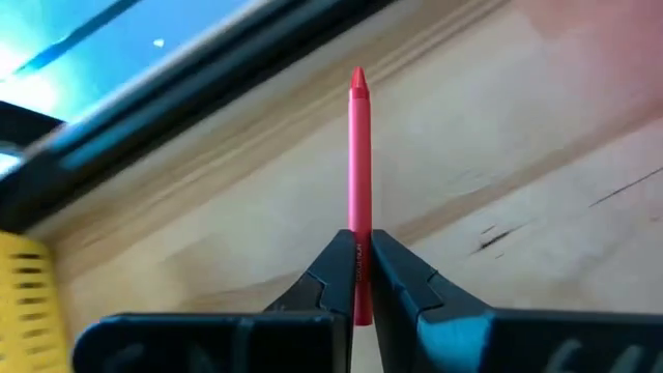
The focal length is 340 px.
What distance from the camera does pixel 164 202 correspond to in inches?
6.16

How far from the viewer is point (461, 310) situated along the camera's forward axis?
5.9cm

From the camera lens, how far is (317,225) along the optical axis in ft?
0.448

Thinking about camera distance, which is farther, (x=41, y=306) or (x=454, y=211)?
(x=41, y=306)

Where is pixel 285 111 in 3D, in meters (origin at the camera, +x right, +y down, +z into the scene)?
(-0.022, -0.035, 0.150)

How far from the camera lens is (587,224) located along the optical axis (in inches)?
4.46

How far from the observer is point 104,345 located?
0.034m

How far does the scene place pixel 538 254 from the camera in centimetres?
11.5

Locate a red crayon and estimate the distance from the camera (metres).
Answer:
[358, 155], 0.107 metres

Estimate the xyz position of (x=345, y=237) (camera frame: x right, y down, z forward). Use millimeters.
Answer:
(3, 14, 98)

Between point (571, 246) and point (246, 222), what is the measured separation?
12.3cm

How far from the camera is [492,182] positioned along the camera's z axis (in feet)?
0.405

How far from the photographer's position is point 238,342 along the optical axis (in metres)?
0.034

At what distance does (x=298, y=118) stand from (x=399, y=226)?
0.064 m

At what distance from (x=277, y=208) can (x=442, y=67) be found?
9.0 centimetres

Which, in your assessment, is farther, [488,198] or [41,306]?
[41,306]

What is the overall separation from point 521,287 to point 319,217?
0.253ft
